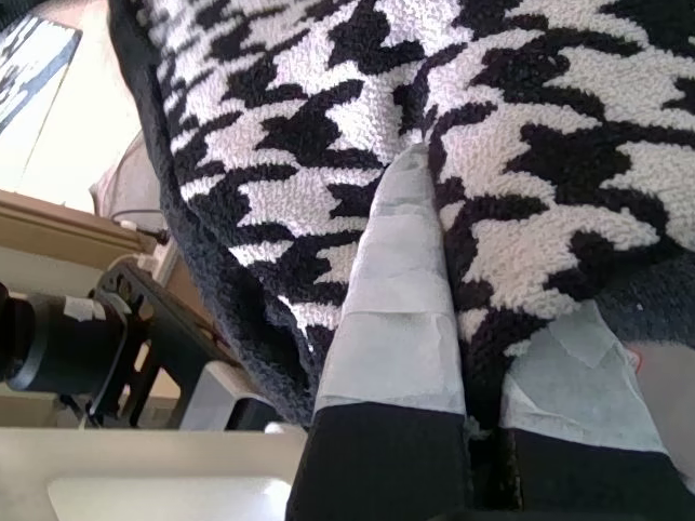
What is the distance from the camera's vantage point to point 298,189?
5.89 inches

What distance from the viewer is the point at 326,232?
0.143 metres

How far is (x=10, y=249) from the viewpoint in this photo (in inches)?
58.83

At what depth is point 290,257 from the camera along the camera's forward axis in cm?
14.6

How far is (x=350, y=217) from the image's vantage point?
14.2 cm
